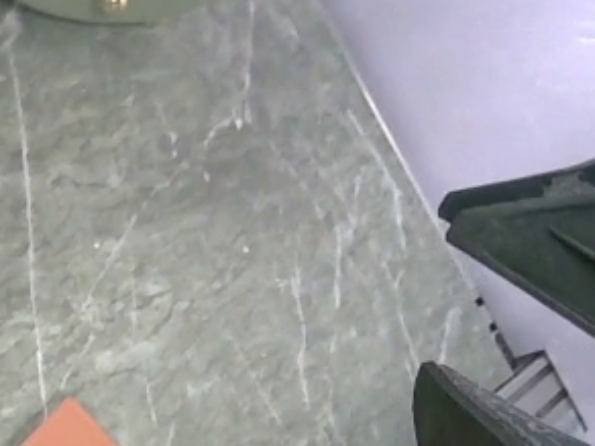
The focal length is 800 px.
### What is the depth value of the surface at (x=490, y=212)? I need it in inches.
Maybe 11.9 inches.

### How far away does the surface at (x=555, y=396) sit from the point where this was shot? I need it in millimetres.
831 millimetres from the camera.

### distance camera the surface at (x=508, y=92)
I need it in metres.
It's 0.811 metres away.

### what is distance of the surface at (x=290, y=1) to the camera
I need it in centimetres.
The surface at (x=290, y=1) sits about 83.0 centimetres away.

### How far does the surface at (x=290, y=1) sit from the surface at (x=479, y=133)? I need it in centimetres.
Approximately 23.4 centimetres.

